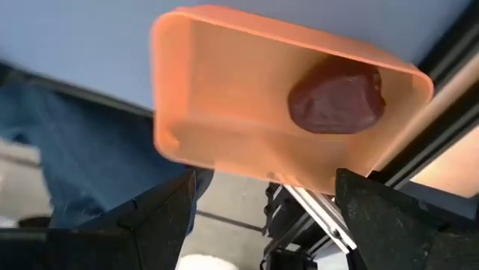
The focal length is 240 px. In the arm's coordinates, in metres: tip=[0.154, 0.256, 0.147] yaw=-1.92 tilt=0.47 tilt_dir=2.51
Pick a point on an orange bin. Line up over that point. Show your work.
Orange bin: at (233, 56)
Going straight down, the gripper lands at: (276, 35)
Offset right in the picture ~ -0.038 m
Offset up in the picture ~ -0.024 m
Picture right, in the arm's axes = (cos(yaw), sin(yaw)) = (cos(-1.92), sin(-1.92)) = (-0.342, -0.940)
Picture up, in the arm's axes = (-sin(yaw), cos(yaw)) = (0.940, -0.342)
Move = offset right * picture right + offset up * picture up = -0.038 * (-0.342, -0.940) + (-0.024) * (0.940, -0.342) = (-0.010, 0.044) m
New position = tip + move = (0.154, 0.256) + (-0.010, 0.044) = (0.144, 0.300) m
Length of the move = sqrt((-0.010)**2 + 0.044**2) = 0.045 m
Lined up already (within 0.02 m)? 0.045 >= 0.02, so no
